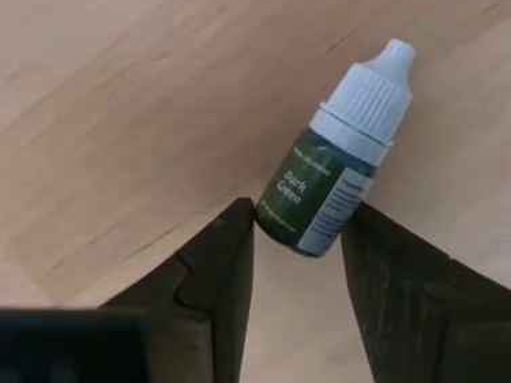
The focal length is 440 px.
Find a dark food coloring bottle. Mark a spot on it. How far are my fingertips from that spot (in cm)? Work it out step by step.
Where the fingertips would meet: pixel (301, 214), depth ≈ 10.9 cm
Dark food coloring bottle: pixel (319, 186), depth ≈ 9.1 cm
Ahead = object depth - fingertip depth = 9.1 - 10.9 = -1.8 cm
Right of the fingertips ≈ 0.2 cm
Down from the fingertips ≈ -0.9 cm
Total distance = √(ahead² + right² + down²) = √((-1.8)² + 0.2² + (-0.9)²) = 2.0 cm
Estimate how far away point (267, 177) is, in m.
0.113
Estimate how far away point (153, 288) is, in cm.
6.1
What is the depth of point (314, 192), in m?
0.091
